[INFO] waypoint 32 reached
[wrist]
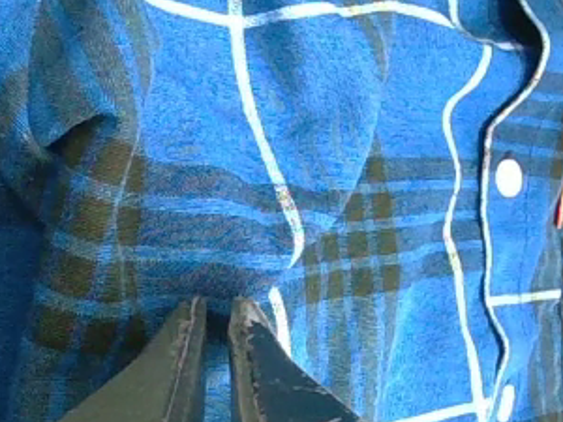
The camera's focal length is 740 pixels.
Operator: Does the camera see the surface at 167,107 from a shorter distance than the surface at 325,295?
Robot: Yes
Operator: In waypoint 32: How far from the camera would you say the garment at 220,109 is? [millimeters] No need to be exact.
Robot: 158 millimeters
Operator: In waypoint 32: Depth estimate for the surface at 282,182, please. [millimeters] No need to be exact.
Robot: 165 millimeters
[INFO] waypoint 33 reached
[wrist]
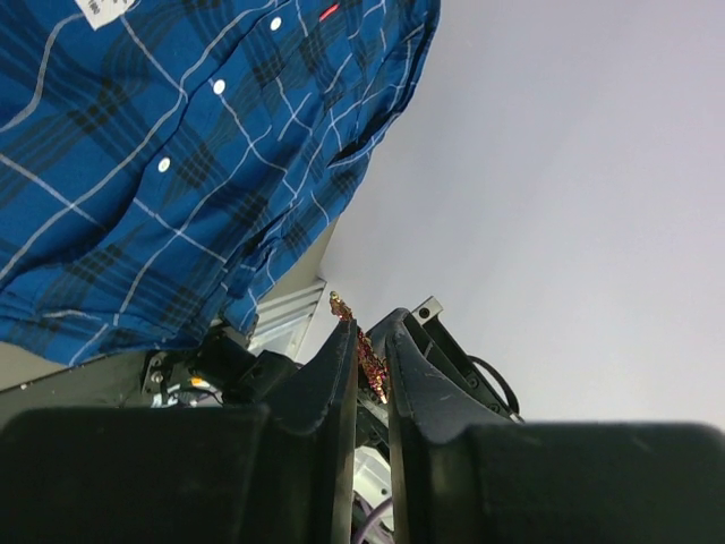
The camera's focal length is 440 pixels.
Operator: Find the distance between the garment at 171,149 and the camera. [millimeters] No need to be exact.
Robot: 368 millimeters
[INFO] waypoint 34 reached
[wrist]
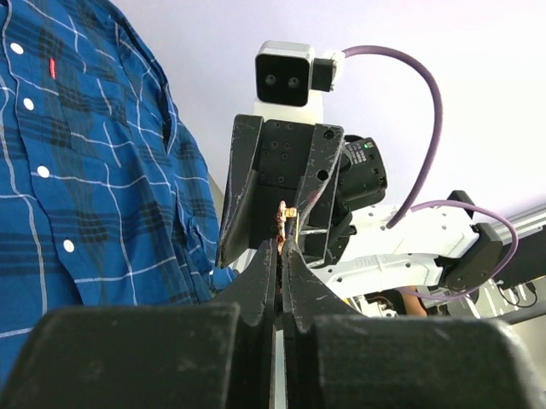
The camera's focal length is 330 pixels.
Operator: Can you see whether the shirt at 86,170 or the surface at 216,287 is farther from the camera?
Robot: The surface at 216,287
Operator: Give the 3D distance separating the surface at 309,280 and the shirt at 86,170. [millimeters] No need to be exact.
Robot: 392 millimeters
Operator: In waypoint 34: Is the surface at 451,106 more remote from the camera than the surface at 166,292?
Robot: Yes
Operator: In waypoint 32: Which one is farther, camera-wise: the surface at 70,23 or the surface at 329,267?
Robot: The surface at 329,267
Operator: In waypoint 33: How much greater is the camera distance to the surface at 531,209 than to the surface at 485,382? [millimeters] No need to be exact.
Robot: 425 millimeters
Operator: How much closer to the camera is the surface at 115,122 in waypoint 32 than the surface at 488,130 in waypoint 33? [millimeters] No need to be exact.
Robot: 556 millimeters
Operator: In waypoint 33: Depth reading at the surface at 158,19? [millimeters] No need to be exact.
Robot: 310 millimeters
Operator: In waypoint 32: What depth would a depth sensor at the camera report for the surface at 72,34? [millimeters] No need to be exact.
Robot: 130 millimeters
